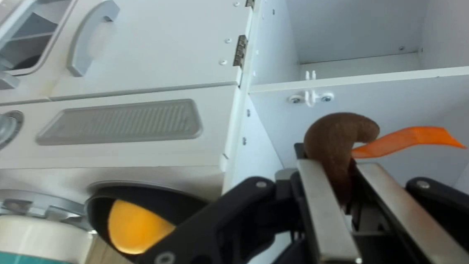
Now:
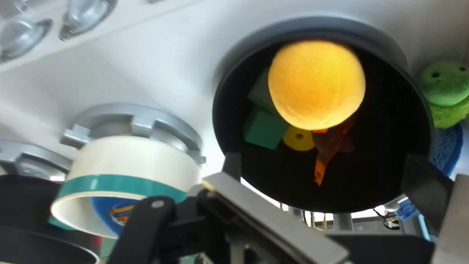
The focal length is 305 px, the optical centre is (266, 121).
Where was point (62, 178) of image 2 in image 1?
out of view
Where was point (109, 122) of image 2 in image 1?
[16, 201]
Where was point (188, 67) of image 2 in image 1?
[66, 185]
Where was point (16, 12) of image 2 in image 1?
out of view
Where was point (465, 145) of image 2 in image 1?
hidden
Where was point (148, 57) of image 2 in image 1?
[34, 179]
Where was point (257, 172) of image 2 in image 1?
hidden
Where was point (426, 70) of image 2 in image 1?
hidden
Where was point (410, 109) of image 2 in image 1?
hidden
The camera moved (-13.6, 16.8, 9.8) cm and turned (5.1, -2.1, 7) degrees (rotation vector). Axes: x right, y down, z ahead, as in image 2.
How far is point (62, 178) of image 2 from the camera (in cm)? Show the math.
In image 1: out of view, so can't triangulate
Estimated depth ~ 36.0 cm
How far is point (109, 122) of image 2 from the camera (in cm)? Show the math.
In image 1: (16, 201)
Lens distortion: small
Without the rotation = (16, 201) rotated by (-5.1, 2.1, -7) degrees = (40, 258)
Shift in y = 258 - 122 = 136 px
Pixels from centre = 258 - 121 = 137 px
Depth = (focal length * move down - pixels from centre * move ahead) / shift = (305 * 16.8 - 137 * 9.8) / 136 = (5124 - 1342.6) / 136 = 3781.4 / 136 = 27.8 cm
